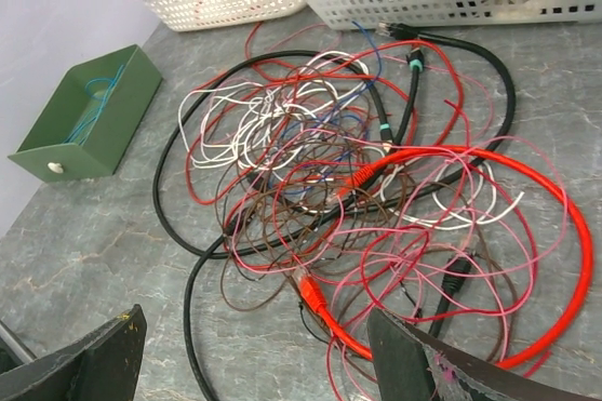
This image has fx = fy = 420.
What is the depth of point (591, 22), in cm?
33.0
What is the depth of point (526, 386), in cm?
8.0
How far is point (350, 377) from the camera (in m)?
0.29
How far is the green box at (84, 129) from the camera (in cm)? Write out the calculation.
True size ≈ 24.5 cm
Opposite edges: (49, 181), (141, 48)
Size in the image = √((141 - 49)² + (181 - 48)²) = 162 px
Distance = focal length · true size / size in the image = 420 · 24.5 / 162 = 63.5 cm
